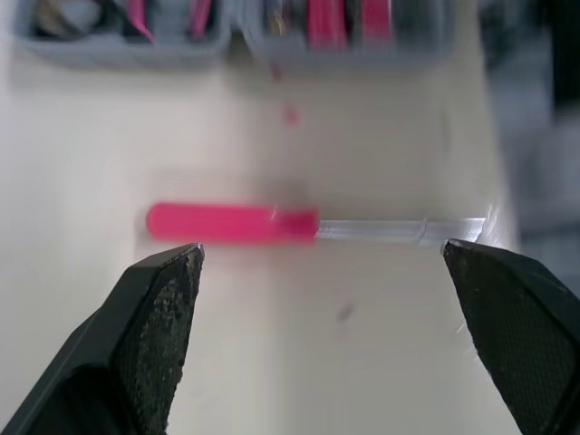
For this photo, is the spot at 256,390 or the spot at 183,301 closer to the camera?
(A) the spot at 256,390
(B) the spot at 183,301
(B) the spot at 183,301
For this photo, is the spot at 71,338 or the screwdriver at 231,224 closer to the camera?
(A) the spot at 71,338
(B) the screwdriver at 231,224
(A) the spot at 71,338
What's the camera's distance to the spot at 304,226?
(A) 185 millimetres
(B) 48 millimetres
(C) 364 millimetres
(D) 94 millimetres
(A) 185 millimetres
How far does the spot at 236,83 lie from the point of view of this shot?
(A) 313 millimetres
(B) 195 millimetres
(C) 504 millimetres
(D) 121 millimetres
(B) 195 millimetres
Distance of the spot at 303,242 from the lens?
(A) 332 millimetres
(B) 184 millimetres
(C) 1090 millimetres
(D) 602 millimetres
(B) 184 millimetres
